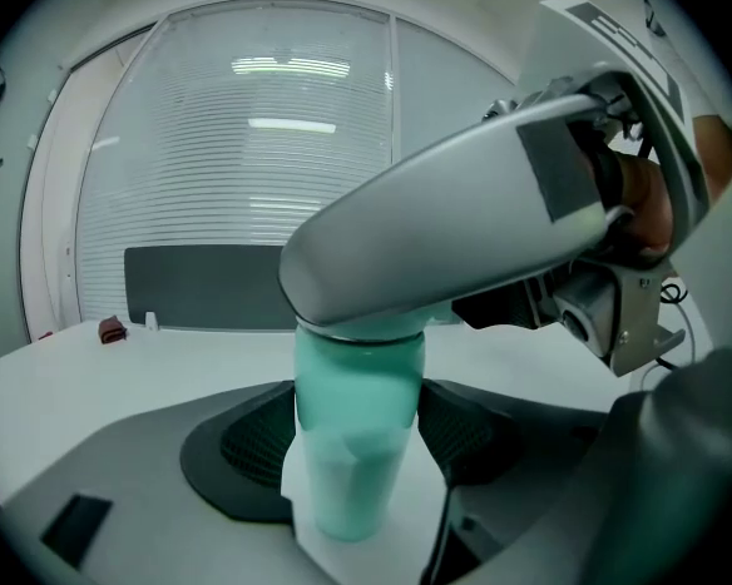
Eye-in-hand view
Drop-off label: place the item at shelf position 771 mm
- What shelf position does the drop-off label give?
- 771 mm
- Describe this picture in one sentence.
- A fisheye view from a gripper shows a teal bottle or cup between its fingers over a white desk, with another grey gripper-like device reaching in from the right and a window with blinds behind.
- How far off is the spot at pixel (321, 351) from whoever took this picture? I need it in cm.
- Maybe 6.4 cm.
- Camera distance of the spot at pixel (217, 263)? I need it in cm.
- It's 43.7 cm away.
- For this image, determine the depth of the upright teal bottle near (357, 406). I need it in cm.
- Its depth is about 6.4 cm.
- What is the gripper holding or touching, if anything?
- A teal bottle or cup
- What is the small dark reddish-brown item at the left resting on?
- The white desk
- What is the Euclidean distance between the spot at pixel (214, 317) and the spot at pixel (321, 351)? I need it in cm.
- roughly 58.1 cm
